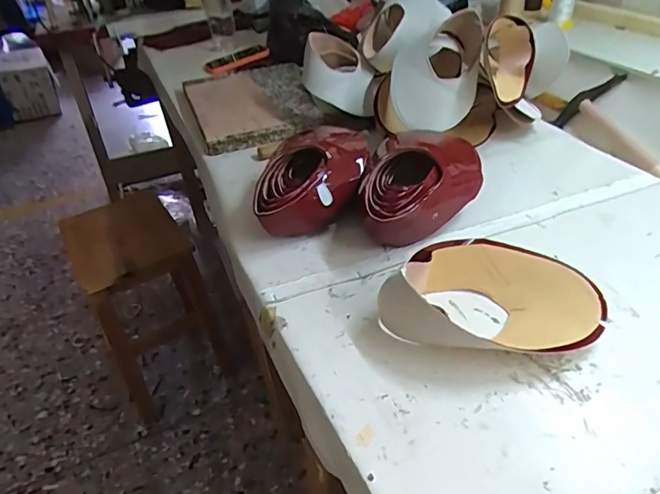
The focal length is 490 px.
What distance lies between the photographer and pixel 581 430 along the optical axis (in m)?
0.427

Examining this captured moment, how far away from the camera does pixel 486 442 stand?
0.426 meters

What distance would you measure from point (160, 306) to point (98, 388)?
31.2cm

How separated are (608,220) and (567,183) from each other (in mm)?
175

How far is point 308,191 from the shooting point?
2.080 ft

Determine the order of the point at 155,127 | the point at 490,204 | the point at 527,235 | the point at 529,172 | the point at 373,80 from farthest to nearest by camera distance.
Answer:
1. the point at 155,127
2. the point at 373,80
3. the point at 529,172
4. the point at 490,204
5. the point at 527,235

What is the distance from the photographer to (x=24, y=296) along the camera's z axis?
5.536 feet

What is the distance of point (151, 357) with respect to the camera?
145.6cm

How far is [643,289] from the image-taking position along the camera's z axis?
0.560 meters

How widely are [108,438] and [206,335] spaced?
0.364 metres

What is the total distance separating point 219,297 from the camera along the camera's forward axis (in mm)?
1539

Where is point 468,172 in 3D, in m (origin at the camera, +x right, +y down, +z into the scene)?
(0.198, -0.106, 0.707)

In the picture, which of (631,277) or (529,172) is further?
(529,172)

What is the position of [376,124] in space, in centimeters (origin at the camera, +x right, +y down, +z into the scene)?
(8.7, -22.7, 91.3)

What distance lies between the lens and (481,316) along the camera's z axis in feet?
1.770

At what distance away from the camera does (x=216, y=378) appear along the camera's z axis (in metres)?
1.381

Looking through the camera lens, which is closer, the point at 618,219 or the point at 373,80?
the point at 618,219

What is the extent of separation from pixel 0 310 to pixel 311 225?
150.2cm

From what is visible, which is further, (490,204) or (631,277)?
(490,204)

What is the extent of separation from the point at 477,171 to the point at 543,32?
1.104 feet

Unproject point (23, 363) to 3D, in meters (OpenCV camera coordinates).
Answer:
(-0.903, 0.342, 1.452)

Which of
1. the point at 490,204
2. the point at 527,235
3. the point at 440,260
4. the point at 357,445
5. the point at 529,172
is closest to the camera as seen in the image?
the point at 357,445

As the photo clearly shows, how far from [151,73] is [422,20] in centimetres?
85.2
